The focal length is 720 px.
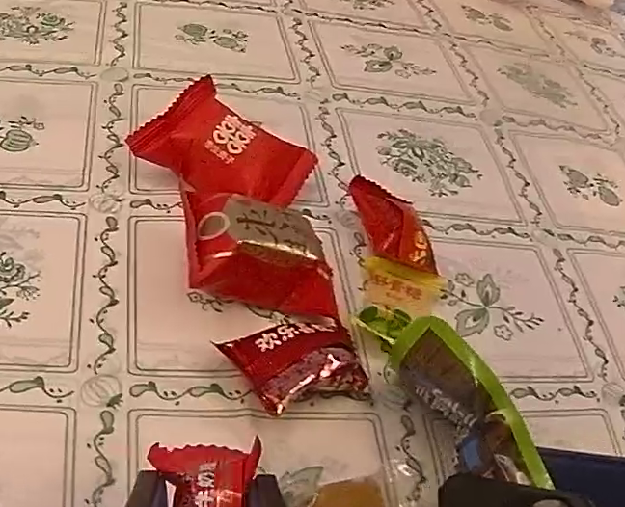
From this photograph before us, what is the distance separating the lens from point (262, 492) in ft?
0.405

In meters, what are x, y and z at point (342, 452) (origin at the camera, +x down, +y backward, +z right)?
(0.065, -0.232, 0.011)

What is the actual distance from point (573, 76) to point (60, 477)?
1.376 feet

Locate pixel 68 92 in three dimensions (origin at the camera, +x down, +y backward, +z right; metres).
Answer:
(-0.079, -0.324, -0.113)

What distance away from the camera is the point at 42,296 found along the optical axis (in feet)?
0.798

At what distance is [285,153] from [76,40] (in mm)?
141

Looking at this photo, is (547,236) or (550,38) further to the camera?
(550,38)

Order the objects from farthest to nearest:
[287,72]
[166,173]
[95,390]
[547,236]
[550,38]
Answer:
[550,38]
[287,72]
[547,236]
[166,173]
[95,390]

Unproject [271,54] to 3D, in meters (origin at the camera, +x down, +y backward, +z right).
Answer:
(-0.109, -0.385, -0.020)

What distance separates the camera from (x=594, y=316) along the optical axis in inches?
12.25

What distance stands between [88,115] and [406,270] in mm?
159

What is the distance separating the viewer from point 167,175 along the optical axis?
0.302 metres

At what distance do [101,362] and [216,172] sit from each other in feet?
0.306

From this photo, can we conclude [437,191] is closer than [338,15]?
Yes

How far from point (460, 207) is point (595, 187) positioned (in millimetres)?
102

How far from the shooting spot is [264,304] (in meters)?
0.257

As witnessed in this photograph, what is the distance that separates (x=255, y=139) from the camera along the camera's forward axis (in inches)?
11.44

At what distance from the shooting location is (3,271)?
24.6 cm

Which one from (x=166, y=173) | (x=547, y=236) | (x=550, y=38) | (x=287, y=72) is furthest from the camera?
(x=550, y=38)

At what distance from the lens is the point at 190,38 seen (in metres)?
0.378

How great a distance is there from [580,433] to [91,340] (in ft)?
0.617

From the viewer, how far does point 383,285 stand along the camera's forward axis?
0.272 meters
